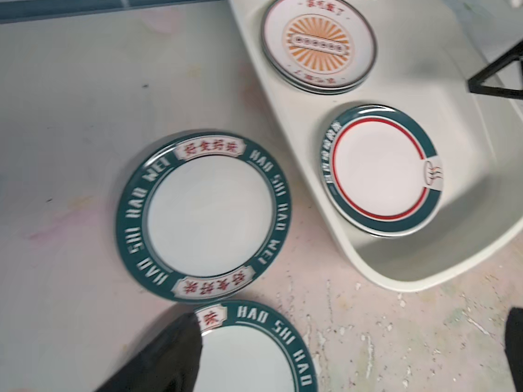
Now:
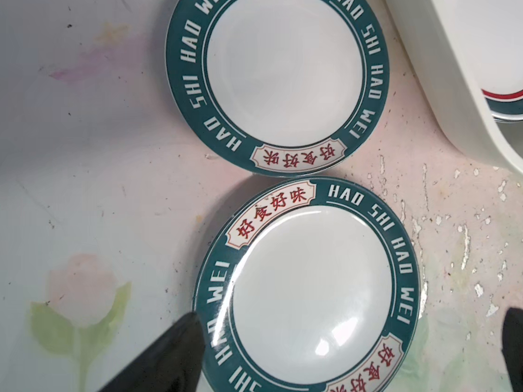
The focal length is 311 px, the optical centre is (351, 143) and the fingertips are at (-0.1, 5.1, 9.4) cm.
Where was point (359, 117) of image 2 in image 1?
[267, 246]
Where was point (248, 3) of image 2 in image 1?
[184, 169]
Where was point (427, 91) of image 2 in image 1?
[324, 219]
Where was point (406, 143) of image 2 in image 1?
[311, 264]
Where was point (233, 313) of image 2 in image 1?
out of view
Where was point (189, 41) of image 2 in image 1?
[135, 202]
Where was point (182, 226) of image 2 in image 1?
[110, 355]
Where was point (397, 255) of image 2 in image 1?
[299, 367]
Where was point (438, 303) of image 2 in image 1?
out of view
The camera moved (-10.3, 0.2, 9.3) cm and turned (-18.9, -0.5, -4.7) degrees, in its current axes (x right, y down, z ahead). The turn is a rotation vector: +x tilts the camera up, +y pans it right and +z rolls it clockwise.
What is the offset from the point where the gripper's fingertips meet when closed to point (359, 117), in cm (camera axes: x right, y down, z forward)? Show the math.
Same point in image 1: (267, 246)
Lens distortion: small
With the camera's turn undone = (267, 246) rotated by (18.9, 0.5, 4.7) degrees = (270, 133)
Parallax in x = 270 - 359 = -89 px
Pixels from centre = 270 - 351 = -81 px
Depth = (focal length * move right - pixels from centre * move ahead) / parallax = (311 * (-10.3) - (-81) * 9.3) / (-89) = (-3203.3 - (-753.3)) / (-89) = -2450 / (-89) = 27.5 cm
Right of the camera ≈ 0.7 cm
Down from the camera ≈ -2.1 cm
Offset = (right, down, depth) - fingertips = (0.7, -2.1, 27.5) - (-0.1, 5.1, 9.4) = (0.8, -7.2, 18.1) cm
Between the fingers? no
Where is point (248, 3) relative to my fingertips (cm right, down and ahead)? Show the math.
Same point in image 1: (184, 169)
Lens distortion: small
With the camera's turn undone = (184, 169) rotated by (18.9, 0.5, 4.7) degrees = (184, 51)
Parallax in x = 184 - 248 = -64 px
Pixels from centre = 184 - 351 = -167 px
Depth = (focal length * move right - pixels from centre * move ahead) / parallax = (311 * (-10.3) - (-167) * 9.3) / (-64) = (-3203.3 - (-1553.1)) / (-64) = -1650.2 / (-64) = 25.8 cm
Right of the camera ≈ -8.6 cm
Down from the camera ≈ -10.9 cm
Offset = (right, down, depth) - fingertips = (-8.6, -10.9, 25.8) - (-0.1, 5.1, 9.4) = (-8.5, -16.0, 16.4) cm
Between the fingers? no
